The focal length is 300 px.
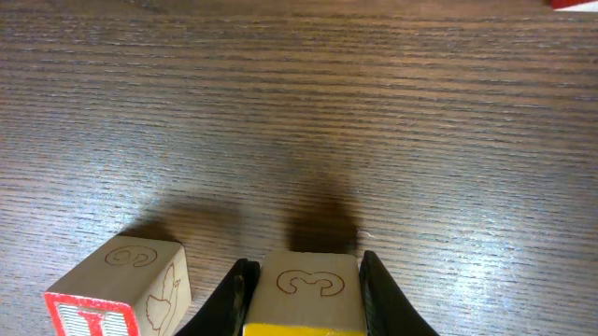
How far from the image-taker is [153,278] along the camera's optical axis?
0.322 feet

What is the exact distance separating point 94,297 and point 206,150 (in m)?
0.054

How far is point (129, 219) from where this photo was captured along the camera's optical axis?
0.115 metres

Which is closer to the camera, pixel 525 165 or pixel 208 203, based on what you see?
pixel 525 165

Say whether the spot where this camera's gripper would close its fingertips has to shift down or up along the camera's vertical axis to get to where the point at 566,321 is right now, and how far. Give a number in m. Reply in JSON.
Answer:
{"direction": "down", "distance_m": 0.018}

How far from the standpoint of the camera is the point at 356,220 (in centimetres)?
10.0

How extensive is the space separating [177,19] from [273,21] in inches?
1.11

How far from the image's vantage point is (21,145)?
111 millimetres

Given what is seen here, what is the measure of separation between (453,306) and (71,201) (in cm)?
14.8

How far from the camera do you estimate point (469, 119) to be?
84mm

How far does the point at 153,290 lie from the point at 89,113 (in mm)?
63

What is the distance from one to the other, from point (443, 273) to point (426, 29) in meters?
0.077

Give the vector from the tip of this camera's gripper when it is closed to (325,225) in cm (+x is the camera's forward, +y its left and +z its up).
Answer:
(0.7, -1.0, 1.4)

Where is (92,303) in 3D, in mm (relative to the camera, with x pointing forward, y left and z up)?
(89, 62, -40)

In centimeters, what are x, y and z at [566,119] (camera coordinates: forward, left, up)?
(8.0, -7.1, 1.3)

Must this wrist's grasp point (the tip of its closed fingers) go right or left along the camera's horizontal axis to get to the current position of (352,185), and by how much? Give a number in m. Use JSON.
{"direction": "right", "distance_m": 0.018}

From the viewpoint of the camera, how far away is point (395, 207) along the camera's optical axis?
9.6cm

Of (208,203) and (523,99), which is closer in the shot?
(523,99)

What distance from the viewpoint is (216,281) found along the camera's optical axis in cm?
11.9

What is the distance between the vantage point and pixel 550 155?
84mm

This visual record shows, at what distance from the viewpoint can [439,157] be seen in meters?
0.089

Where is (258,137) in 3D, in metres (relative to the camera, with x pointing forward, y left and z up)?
(0.095, 0.013, 0.010)

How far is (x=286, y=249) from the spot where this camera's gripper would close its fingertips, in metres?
0.015
